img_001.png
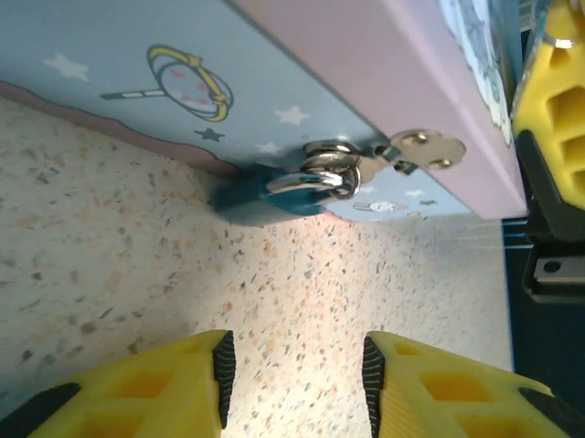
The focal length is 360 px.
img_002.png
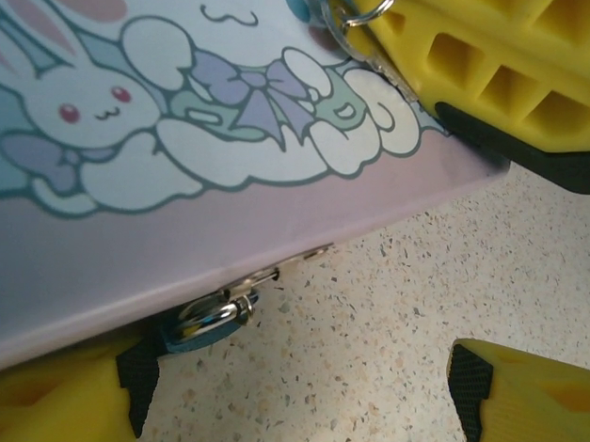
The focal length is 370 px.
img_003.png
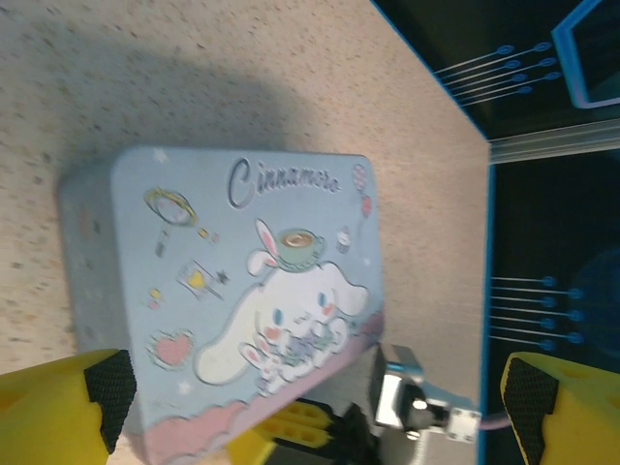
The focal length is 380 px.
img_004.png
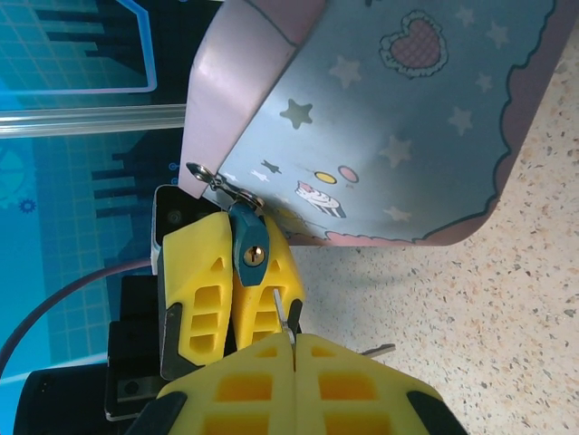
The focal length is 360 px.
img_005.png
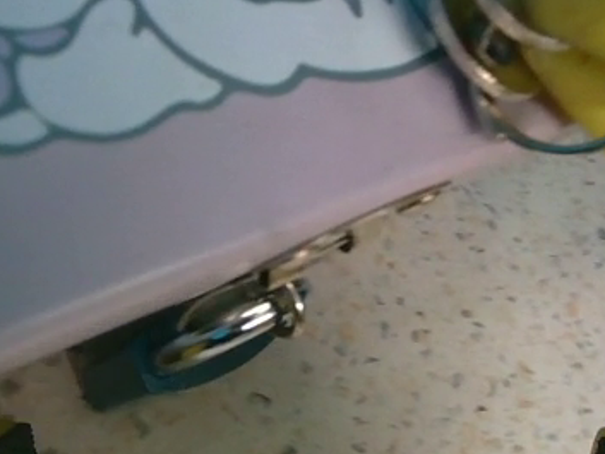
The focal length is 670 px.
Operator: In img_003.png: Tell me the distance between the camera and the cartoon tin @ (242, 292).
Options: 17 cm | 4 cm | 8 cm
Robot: 17 cm
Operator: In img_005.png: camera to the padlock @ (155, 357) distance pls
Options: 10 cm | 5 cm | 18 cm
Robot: 10 cm
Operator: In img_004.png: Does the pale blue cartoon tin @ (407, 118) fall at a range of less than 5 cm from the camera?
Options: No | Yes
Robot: No
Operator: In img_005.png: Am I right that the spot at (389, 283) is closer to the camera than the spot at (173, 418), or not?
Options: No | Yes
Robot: No
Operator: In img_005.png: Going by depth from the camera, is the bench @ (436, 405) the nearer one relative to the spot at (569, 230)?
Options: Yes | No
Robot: Yes
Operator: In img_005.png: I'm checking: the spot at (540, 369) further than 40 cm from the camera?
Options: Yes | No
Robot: No
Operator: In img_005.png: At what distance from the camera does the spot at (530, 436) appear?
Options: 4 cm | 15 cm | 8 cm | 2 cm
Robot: 15 cm
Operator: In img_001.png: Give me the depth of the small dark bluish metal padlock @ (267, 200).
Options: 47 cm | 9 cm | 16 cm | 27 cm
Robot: 9 cm
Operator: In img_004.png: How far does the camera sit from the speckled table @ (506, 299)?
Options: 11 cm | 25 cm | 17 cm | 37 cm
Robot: 17 cm
